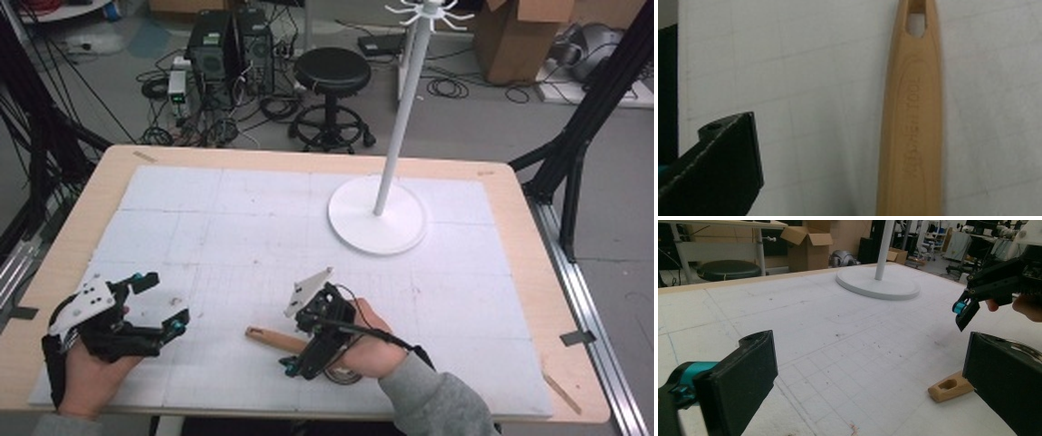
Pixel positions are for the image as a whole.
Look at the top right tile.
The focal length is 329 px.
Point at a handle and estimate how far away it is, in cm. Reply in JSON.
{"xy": [908, 139], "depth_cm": 11.6}
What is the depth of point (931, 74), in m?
0.127
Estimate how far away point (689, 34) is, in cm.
16.0
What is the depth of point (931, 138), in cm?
11.7
